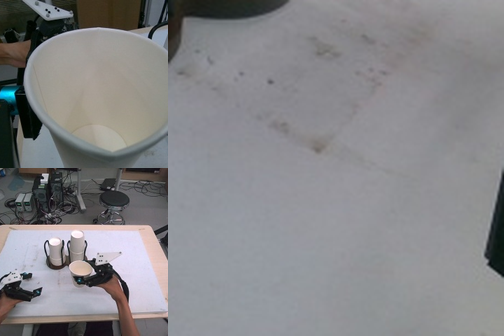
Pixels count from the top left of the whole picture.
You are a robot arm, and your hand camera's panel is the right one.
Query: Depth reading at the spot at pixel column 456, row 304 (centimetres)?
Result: 16.1 centimeters
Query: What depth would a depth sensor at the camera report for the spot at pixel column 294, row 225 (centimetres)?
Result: 16.3 centimeters
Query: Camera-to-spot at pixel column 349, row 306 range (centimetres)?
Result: 14.8 centimeters
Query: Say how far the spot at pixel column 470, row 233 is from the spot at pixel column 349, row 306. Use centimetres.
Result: 5.9 centimeters
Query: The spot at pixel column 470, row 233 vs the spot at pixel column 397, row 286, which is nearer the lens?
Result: The spot at pixel column 397, row 286
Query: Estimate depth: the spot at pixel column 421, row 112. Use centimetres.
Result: 23.2 centimeters
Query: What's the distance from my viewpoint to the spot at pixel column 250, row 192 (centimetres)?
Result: 16.7 centimeters
